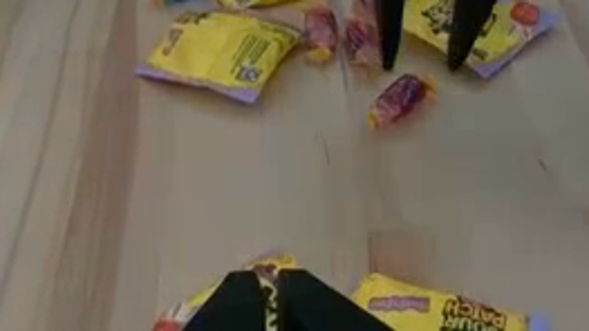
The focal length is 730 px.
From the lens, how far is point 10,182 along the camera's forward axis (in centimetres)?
35.0

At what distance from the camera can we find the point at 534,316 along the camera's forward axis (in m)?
0.286

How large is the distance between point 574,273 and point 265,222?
132 millimetres

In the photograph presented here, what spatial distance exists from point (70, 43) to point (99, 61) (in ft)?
0.097

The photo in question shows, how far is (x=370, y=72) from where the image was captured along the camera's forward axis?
416 mm

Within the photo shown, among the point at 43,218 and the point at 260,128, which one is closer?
the point at 43,218

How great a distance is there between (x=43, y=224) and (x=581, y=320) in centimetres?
23.5

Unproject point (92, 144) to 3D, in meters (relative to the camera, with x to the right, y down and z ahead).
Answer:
(-0.107, -0.011, 0.372)

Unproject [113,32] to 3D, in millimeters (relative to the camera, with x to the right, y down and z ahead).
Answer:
(-115, -84, 448)

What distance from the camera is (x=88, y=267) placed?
1.027ft

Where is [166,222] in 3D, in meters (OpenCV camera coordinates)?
(-0.060, 0.027, 0.334)

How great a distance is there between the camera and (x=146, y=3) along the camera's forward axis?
47.2 centimetres

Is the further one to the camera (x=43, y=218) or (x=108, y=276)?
(x=43, y=218)

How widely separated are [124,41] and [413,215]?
212 millimetres

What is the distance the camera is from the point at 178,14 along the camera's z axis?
46.3cm

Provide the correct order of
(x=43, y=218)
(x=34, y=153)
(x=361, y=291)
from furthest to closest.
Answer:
(x=34, y=153)
(x=43, y=218)
(x=361, y=291)

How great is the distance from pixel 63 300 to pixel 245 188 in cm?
10.1

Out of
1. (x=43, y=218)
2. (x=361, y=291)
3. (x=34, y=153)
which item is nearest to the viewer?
(x=361, y=291)

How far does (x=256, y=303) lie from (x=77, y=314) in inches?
8.84

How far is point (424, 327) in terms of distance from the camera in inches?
11.10

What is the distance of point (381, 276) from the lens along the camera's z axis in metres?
0.309

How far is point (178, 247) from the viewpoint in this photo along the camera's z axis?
1.060 feet
